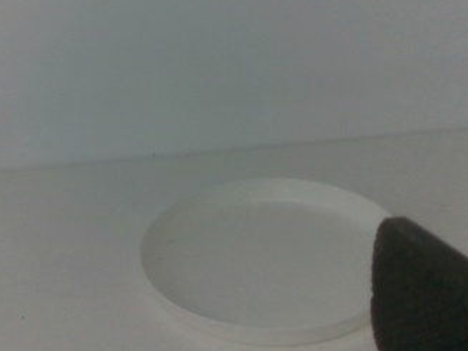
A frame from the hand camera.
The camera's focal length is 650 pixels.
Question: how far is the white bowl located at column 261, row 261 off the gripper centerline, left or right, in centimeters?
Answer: 7.5 centimeters to the right

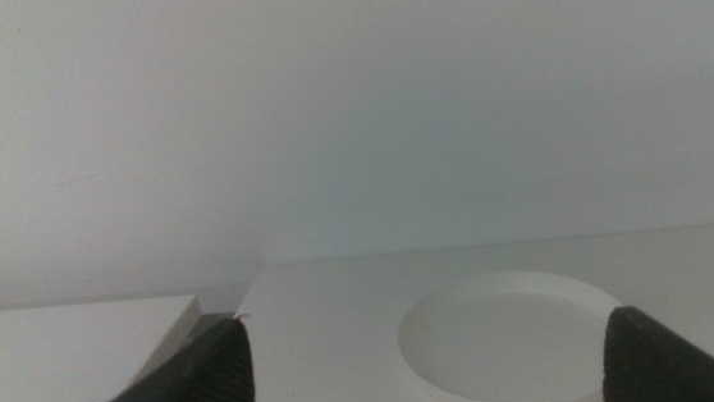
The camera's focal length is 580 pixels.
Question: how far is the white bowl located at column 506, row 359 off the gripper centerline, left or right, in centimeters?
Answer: 7.2 centimeters to the right

